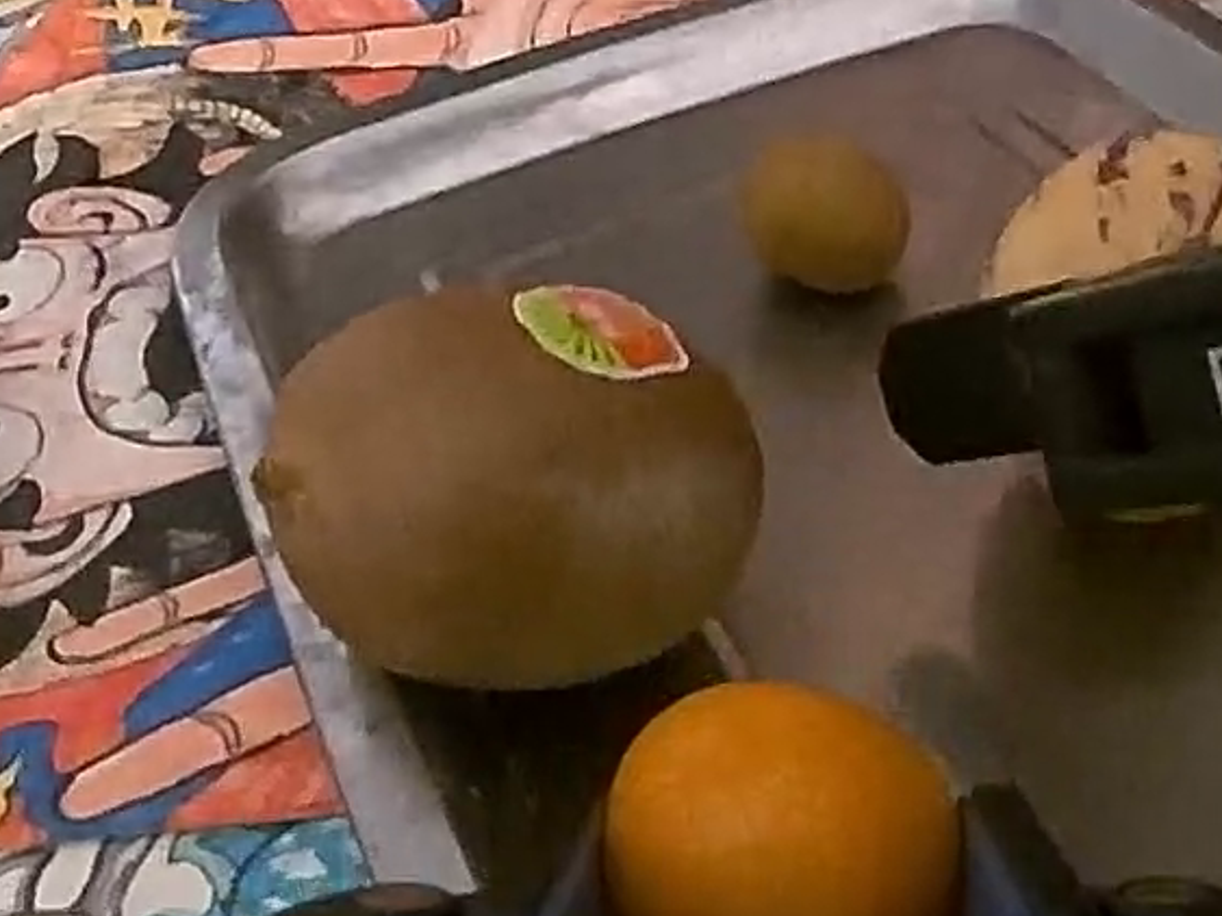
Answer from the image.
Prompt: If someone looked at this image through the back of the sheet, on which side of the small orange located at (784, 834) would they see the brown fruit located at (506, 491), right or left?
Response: Right.

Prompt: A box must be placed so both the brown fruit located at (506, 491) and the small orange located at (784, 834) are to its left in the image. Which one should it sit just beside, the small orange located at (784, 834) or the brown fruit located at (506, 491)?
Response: The small orange.

